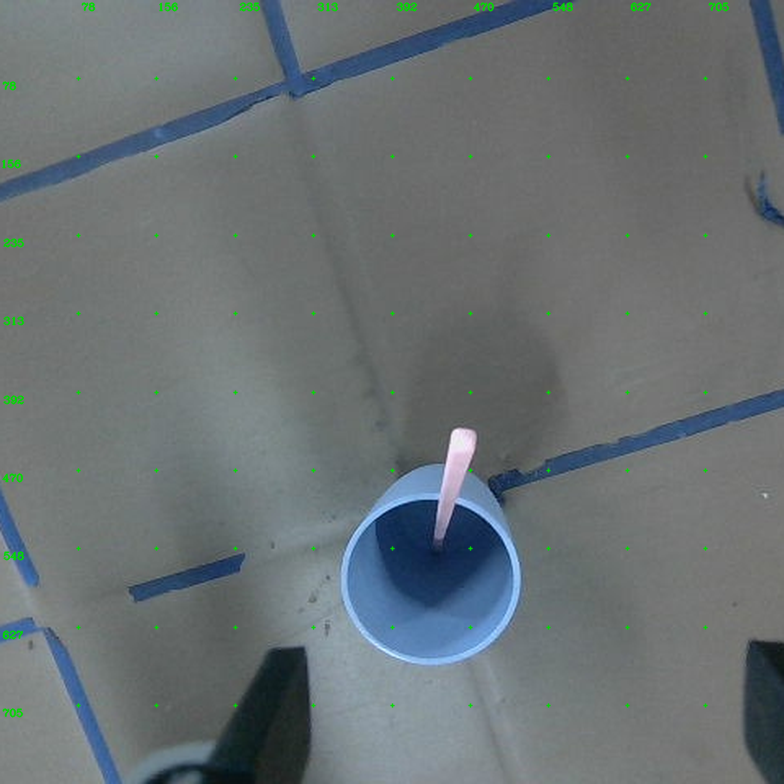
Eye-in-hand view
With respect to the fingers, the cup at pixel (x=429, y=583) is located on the left.
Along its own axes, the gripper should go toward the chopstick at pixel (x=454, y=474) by 1.8cm left and 0.7cm up.
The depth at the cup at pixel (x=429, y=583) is 40.0cm.
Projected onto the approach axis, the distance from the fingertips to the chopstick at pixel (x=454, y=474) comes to 16.9cm.
